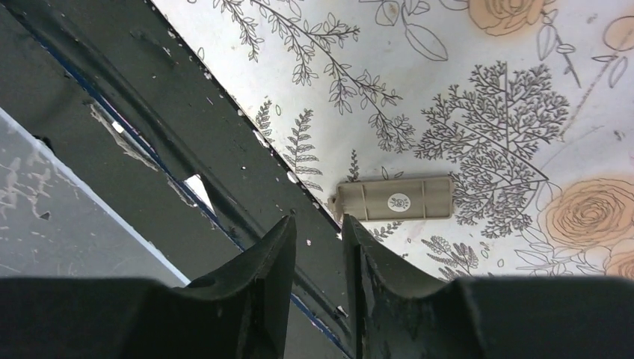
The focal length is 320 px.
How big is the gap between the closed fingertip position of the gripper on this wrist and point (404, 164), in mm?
49

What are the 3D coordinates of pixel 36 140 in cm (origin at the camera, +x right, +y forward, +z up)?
(-17.0, 19.1, 2.6)

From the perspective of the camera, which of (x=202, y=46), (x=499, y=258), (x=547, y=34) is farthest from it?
(x=499, y=258)

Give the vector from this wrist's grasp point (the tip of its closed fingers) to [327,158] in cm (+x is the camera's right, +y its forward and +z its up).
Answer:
(0.4, 1.2, 3.0)

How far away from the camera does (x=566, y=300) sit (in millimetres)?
32

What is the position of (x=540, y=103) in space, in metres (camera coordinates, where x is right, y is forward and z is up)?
(0.089, 0.128, 0.032)

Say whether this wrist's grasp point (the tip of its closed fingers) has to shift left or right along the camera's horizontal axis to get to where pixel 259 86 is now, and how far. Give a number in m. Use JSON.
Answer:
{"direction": "left", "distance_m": 0.027}

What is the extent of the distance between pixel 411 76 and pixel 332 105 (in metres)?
0.036

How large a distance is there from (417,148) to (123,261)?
21.9 centimetres

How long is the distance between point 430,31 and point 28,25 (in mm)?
188

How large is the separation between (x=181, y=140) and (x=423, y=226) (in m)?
0.137

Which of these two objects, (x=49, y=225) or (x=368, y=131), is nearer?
(x=368, y=131)

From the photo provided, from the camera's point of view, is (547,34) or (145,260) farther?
(145,260)

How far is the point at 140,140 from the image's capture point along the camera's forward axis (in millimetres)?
177

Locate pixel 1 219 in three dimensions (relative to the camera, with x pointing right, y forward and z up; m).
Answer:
(-0.236, 0.238, -0.027)

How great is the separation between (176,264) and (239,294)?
18.4 centimetres

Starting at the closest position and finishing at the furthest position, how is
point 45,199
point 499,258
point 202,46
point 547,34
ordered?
1. point 547,34
2. point 202,46
3. point 499,258
4. point 45,199

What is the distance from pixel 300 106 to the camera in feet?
0.493

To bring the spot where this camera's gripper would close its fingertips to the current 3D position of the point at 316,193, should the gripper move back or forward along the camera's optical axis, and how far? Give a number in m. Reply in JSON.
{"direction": "forward", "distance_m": 0.023}

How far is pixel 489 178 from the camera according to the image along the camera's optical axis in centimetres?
14.8

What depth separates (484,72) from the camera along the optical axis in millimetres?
127

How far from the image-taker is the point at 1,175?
0.214 metres

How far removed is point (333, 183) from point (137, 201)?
12.5 cm

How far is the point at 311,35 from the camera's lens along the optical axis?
13.4 centimetres

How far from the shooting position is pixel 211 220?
194mm

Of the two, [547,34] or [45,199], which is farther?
[45,199]

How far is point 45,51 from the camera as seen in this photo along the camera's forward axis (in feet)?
0.525
